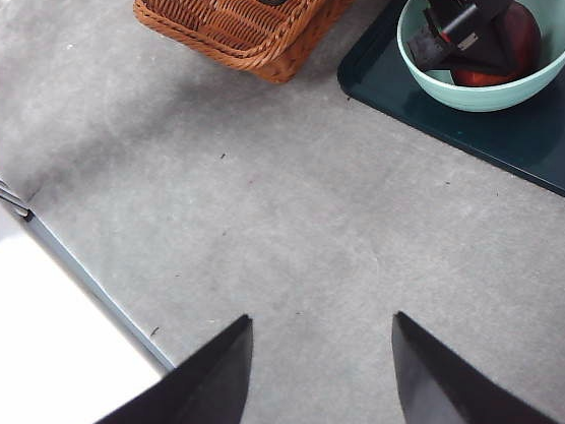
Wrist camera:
How far is the plum located at <514, 38> from the fingertips, broken down into sideways, up-down and forward-back?
a. 5 inches to the left, then 3 inches down, then 8 inches forward
b. 5 inches to the right, then 3 inches up, then 8 inches forward
c. 5 inches to the right, then 3 inches down, then 8 inches forward
d. 5 inches to the left, then 3 inches up, then 8 inches forward
b.
Tell me the up/down offset of the bowl located at <495, 87> relative to the end effector's line of sight in the wrist image.
a. 2 inches down
b. 2 inches up
b.
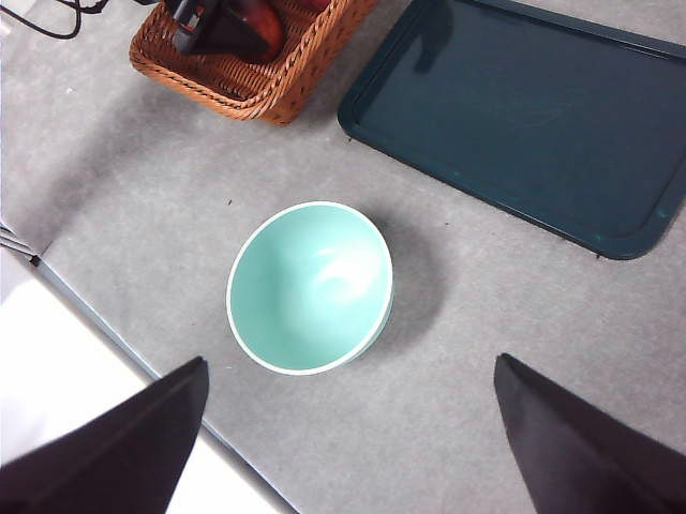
How far is the dark tray located at <524, 119> from the fingertips, broken down into sideways, up-down and forward-back?
a. 5 inches to the left, then 1 inch up, then 11 inches forward
b. 5 inches to the right, then 1 inch down, then 11 inches forward
c. 5 inches to the right, then 1 inch up, then 11 inches forward
d. 5 inches to the left, then 1 inch down, then 11 inches forward
c.
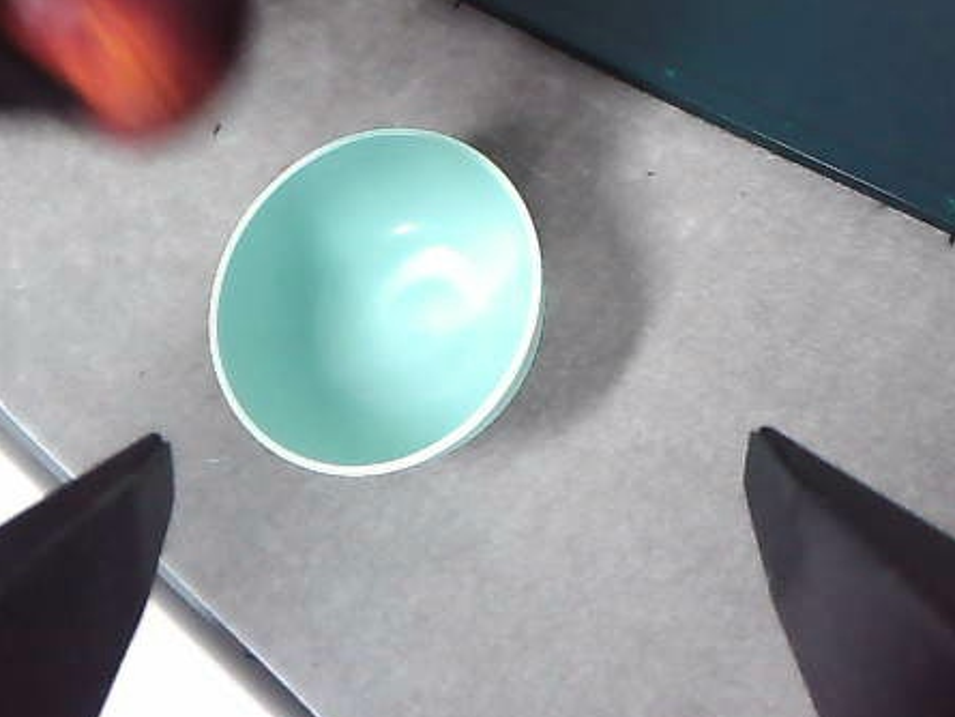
How far is the plum located at <114, 22> from the fingertips, broken down into sideways, up-down and forward-back?
a. 2 inches to the left, then 2 inches down, then 2 inches forward
b. 2 inches to the right, then 2 inches down, then 2 inches forward
c. 2 inches to the right, then 2 inches up, then 2 inches forward
d. 2 inches to the left, then 2 inches up, then 2 inches forward
d.
